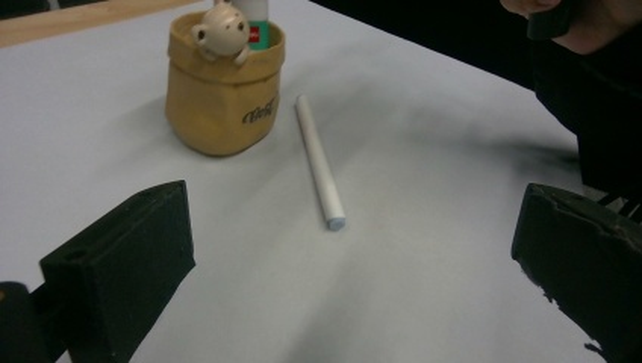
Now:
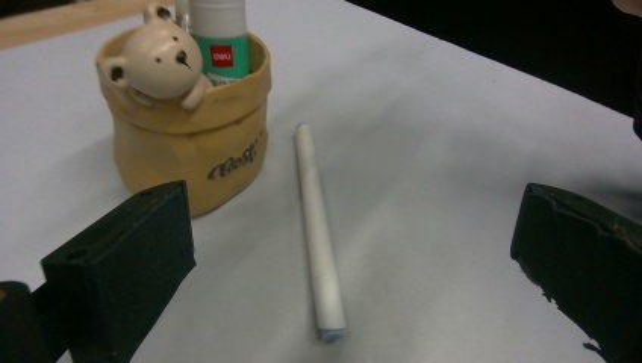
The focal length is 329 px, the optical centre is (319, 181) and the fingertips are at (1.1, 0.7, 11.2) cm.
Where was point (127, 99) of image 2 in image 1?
[195, 57]
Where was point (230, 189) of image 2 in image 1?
[254, 136]
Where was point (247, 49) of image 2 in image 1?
[268, 31]
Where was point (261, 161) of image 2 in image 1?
[273, 118]
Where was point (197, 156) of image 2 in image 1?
[238, 102]
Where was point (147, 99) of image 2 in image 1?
[212, 55]
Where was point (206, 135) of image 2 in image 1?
[245, 86]
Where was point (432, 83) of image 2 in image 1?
[396, 71]
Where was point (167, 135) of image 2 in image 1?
[220, 84]
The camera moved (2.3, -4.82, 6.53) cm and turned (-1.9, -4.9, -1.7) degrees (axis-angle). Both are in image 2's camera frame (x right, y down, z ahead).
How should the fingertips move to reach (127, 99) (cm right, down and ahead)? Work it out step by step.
In image 1: (195, 57)
Lens distortion: small
Corrected for the turn = (195, 57) rotated by (1.9, 4.9, 1.7) degrees = (229, 45)
Disparity in x = 229 - 127 = 102 px
Pixels from centre = 229 - 319 = -90 px
Depth = (focal length · move right - pixels from centre · move ahead) / disparity = (329 · 2.3 - (-90) · 6.53) / 102 = (756.7 - (-587.7)) / 102 = 1344.4 / 102 = 13.2 cm
Right of the camera = (x - centre x) · depth / focal length = (127 - 319) · 13.2 / 329 = -7.7 cm
Down from the camera = (y - centre y) · depth / focal length = (99 - 181) · 13.2 / 329 = -3.3 cm
From the fingertips = (right, down, depth) - fingertips = (-7.7, -3.3, 13.2) - (1.1, 0.7, 11.2) = (-8.8, -4.0, 2.0) cm
Between the fingers? no
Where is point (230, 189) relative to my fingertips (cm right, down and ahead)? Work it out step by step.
In image 1: (254, 136)
Lens distortion: small
Corrected for the turn = (254, 136) rotated by (1.9, 4.9, 1.7) degrees = (284, 124)
Disparity in y = 124 - 189 = -65 px
Pixels from centre = 124 - 181 = -57 px
Depth = (focal length · move down - pixels from centre · move ahead) / disparity = (329 · (-4.82) - (-57) · 6.53) / (-65) = (-1585.78 - (-372.21)) / (-65) = -1213.57 / (-65) = 18.7 cm
Right of the camera = (x - centre x) · depth / focal length = (230 - 319) · 18.7 / 329 = -5.1 cm
Down from the camera = (y - centre y) · depth / focal length = (189 - 181) · 18.7 / 329 = 0.5 cm
From the fingertips = (right, down, depth) - fingertips = (-5.1, 0.5, 18.7) - (1.1, 0.7, 11.2) = (-6.2, -0.2, 7.5) cm
Between the fingers? no
